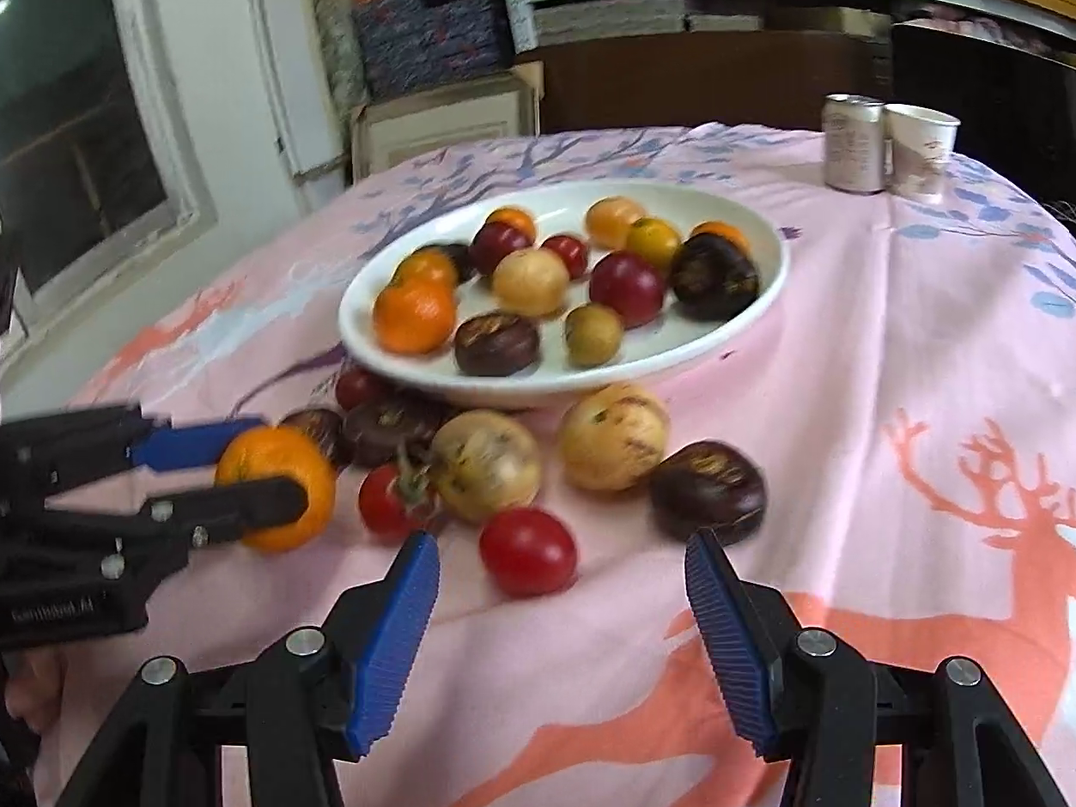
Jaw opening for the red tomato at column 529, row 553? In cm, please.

It's about 3.1 cm across.

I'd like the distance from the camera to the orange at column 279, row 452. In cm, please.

It's roughly 16.2 cm from the lens.

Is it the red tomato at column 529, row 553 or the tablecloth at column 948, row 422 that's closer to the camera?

The red tomato sits closer.

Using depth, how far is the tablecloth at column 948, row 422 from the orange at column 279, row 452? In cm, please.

I get 26.4 cm.

